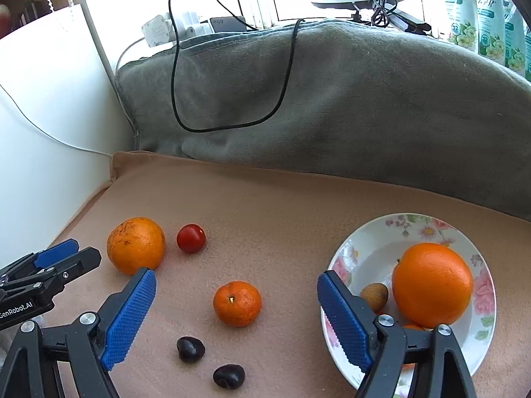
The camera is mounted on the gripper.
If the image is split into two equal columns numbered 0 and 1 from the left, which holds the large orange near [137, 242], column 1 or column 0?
column 0

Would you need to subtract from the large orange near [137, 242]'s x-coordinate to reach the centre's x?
no

